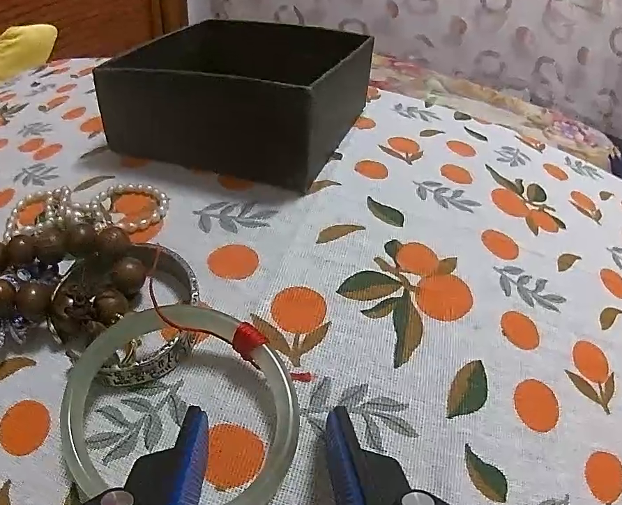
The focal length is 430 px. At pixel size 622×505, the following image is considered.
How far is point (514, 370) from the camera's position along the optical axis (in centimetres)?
14.7

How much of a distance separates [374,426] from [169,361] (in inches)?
2.78

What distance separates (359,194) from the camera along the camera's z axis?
8.62 inches

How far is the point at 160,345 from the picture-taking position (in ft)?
0.466

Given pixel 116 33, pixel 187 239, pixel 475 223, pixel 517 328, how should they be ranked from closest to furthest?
pixel 517 328 < pixel 187 239 < pixel 475 223 < pixel 116 33

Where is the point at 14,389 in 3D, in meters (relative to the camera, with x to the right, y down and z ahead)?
(-0.106, 0.046, 0.122)

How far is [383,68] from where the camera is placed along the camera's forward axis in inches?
48.92

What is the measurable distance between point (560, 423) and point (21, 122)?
403 mm

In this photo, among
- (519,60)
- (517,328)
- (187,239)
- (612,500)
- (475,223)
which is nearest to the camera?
(612,500)

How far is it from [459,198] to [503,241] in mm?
37

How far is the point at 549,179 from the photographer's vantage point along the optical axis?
263mm

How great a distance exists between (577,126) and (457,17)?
2.920 ft

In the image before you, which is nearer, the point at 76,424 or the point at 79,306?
the point at 76,424

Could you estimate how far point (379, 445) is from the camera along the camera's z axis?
0.122 m

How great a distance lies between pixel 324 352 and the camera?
0.147 meters

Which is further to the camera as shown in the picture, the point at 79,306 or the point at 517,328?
the point at 517,328

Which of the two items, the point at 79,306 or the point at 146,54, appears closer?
the point at 79,306

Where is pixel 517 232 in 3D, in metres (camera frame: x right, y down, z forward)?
(0.110, -0.014, 0.211)

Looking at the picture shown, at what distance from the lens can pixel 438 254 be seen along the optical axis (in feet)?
0.625

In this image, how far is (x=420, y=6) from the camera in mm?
1726

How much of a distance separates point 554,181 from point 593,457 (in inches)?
7.80

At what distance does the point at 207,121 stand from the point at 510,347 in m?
0.172

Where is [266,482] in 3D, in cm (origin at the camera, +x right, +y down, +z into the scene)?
(-1.2, 6.5, 10.8)
